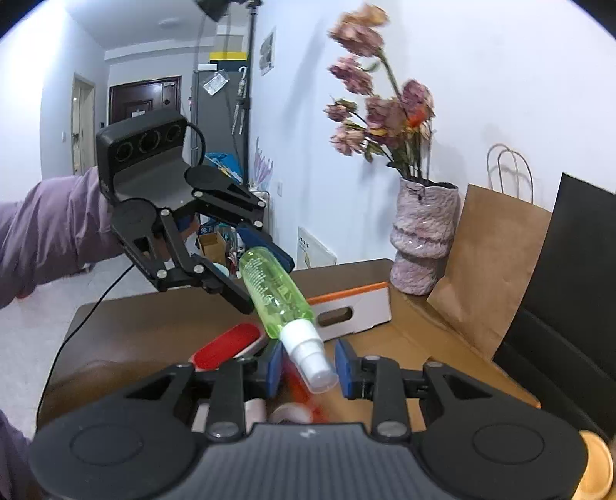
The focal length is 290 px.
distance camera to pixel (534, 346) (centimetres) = 30.7
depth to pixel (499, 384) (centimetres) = 29.8
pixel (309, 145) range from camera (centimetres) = 123.1
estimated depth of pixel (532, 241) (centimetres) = 33.9
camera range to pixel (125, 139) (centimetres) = 17.8
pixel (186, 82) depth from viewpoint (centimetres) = 322.5
